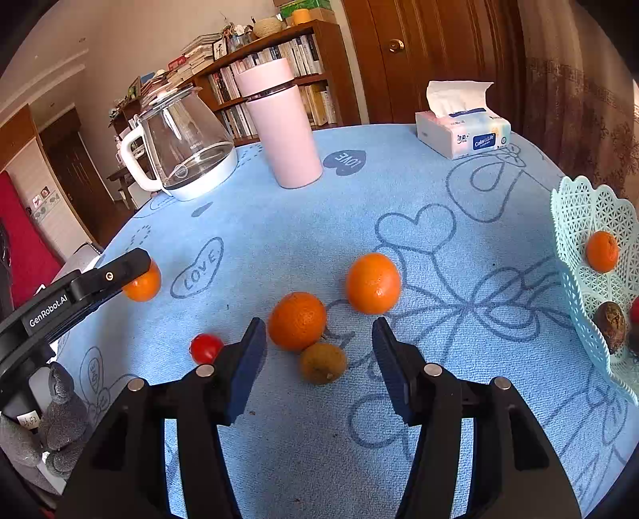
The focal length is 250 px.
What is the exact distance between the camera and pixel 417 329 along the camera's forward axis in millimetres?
146

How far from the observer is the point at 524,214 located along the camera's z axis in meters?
0.178

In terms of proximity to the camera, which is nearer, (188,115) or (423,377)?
(423,377)

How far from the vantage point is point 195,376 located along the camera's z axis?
2.76 inches

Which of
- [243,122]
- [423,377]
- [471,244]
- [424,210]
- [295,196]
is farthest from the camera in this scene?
[243,122]

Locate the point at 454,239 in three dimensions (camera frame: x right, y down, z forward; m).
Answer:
(0.117, -0.019, 0.185)

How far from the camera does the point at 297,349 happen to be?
14.3cm

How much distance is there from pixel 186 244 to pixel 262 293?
0.491ft

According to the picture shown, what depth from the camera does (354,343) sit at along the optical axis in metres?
0.153

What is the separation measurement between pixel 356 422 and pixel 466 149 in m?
0.329

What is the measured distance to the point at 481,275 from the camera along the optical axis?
0.514 ft

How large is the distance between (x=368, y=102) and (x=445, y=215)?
1139 millimetres

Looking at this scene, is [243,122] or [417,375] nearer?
[417,375]

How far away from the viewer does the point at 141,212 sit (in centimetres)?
39.0

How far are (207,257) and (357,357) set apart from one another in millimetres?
190

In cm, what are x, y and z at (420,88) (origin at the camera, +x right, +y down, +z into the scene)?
(48.3, -80.6, 86.0)

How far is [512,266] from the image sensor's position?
0.498 feet

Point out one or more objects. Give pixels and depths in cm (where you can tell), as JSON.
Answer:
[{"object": "mint basket", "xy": [579, 240]}, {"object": "small brown fruit", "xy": [322, 363], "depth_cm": 12.9}, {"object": "tangerine", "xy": [296, 320], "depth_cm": 14.1}]
